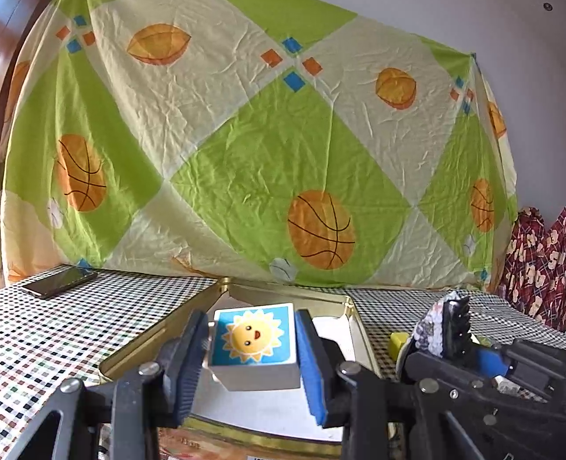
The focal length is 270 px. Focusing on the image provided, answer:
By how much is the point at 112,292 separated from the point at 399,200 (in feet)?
2.049

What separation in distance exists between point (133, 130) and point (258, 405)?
0.523 meters

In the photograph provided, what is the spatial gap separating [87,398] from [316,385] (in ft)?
0.243

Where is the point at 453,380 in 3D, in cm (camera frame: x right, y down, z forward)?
(8.9, 7.2, 10.0)

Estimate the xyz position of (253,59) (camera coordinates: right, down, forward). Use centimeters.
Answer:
(-5.2, -36.4, 48.8)

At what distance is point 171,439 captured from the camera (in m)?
0.116

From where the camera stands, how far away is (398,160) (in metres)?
0.583

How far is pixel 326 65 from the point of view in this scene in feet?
1.728

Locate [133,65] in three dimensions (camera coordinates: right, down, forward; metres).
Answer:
(-0.297, -0.356, 0.425)

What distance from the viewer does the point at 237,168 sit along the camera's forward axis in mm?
502

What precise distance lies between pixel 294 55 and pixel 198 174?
34.2cm

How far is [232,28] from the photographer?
469 millimetres

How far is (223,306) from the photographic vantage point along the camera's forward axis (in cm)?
36.9

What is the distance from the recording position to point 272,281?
22.65 inches

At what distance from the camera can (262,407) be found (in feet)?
0.599

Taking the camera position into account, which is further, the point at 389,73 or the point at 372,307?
the point at 389,73

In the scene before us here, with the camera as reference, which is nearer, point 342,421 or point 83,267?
point 342,421

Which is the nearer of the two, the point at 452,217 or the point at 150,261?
the point at 150,261

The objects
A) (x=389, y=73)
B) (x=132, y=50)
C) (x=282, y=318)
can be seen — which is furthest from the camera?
(x=389, y=73)

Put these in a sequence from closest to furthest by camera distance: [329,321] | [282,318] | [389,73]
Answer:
[282,318] < [329,321] < [389,73]

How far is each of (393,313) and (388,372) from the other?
0.730 feet

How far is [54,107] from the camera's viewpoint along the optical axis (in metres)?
0.389

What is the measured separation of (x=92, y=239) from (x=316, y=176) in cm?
47.5
